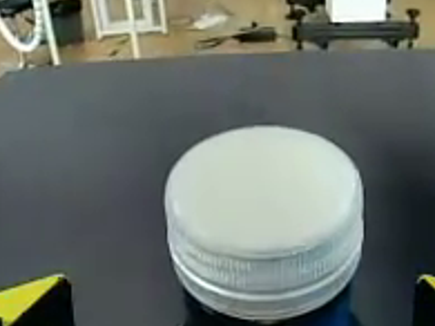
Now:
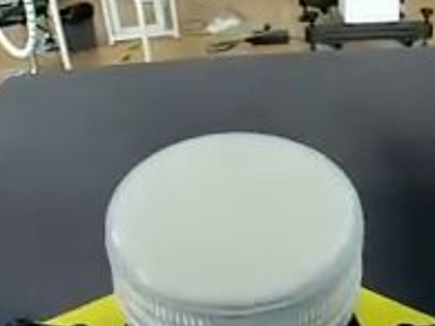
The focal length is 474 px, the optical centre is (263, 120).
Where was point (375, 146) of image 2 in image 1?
[366, 144]
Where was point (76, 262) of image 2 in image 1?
[85, 250]
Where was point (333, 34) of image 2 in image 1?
[320, 33]
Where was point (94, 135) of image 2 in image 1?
[97, 129]
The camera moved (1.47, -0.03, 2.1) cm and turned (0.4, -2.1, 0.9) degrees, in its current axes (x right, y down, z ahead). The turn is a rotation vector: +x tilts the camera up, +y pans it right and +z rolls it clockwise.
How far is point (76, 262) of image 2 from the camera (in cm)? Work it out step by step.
Same point in image 1: (85, 250)
Lens distortion: too large to triangulate
Estimated depth ≈ 31.7 cm
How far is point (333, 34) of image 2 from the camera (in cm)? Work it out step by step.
Same point in image 1: (320, 33)
Lens distortion: small
Without the rotation = (320, 33) rotated by (-0.4, 2.1, -0.9) degrees = (336, 35)
Disparity in x = 336 - 333 = 3 px, too small to triangulate
Estimated depth ≈ 236.8 cm
